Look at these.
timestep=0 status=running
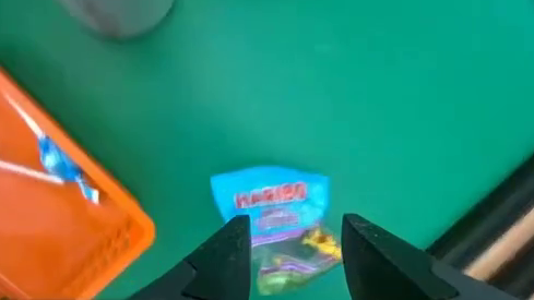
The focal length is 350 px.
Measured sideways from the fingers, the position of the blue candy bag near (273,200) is 3mm to the left.
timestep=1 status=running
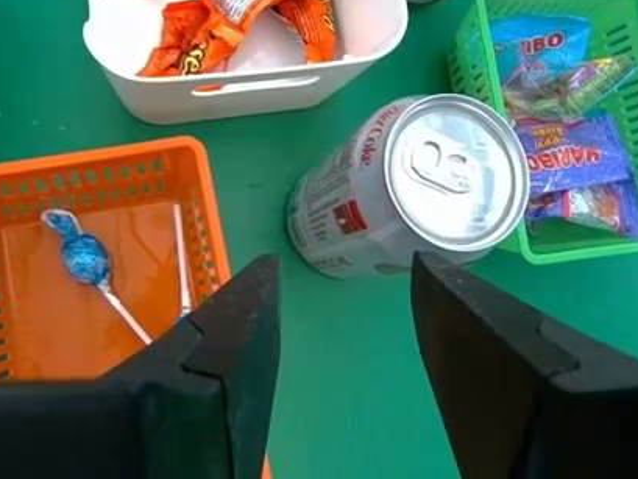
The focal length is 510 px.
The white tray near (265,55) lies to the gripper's left.
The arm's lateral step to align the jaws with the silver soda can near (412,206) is 28mm to the right.
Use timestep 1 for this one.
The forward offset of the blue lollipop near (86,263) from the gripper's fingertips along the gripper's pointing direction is 110mm.
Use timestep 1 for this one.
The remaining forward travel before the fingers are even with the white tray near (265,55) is 199mm.
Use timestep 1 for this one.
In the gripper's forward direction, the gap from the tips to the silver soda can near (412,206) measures 55mm.
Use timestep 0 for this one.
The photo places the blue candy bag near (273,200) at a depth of 217mm.
